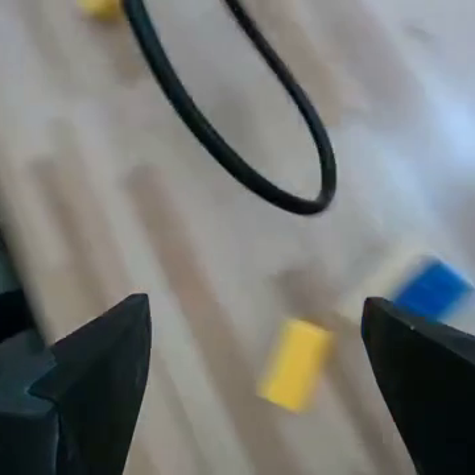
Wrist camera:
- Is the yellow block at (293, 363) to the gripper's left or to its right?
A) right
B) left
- A)
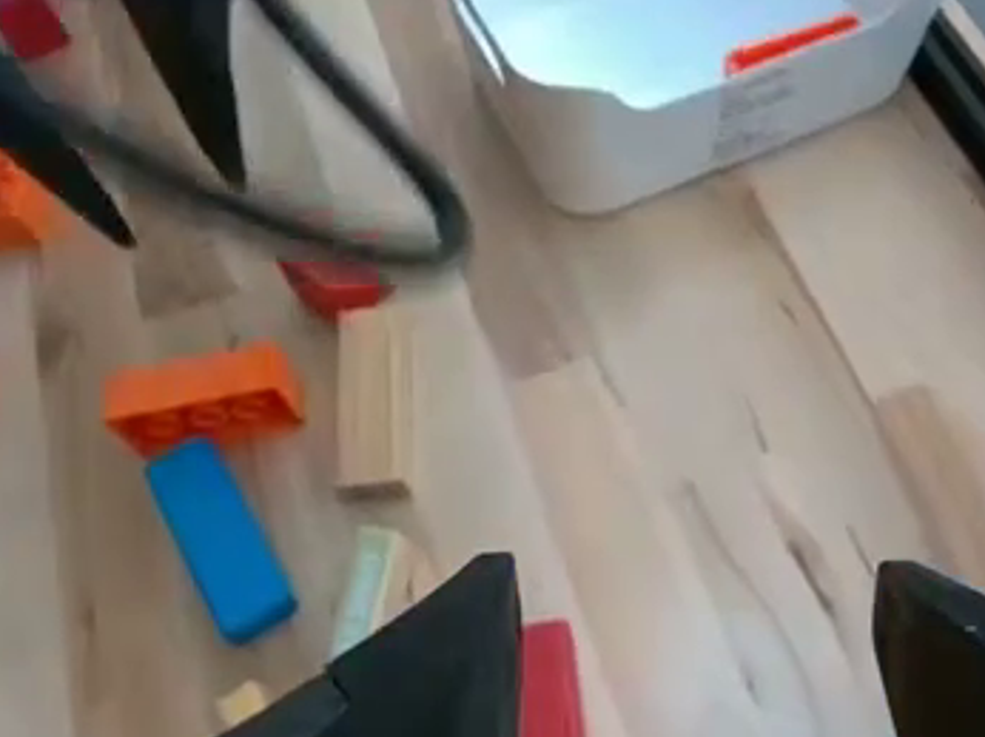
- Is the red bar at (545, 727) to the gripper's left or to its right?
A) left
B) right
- A)
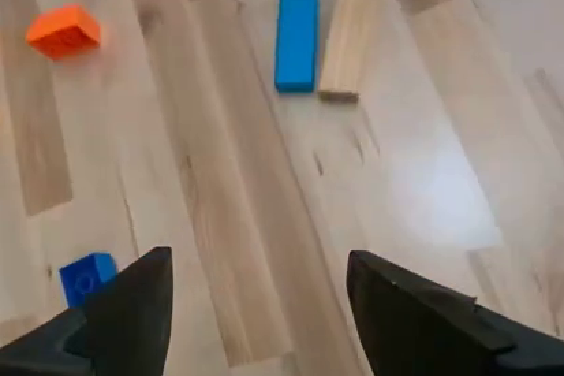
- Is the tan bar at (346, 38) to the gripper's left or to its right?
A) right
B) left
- A)
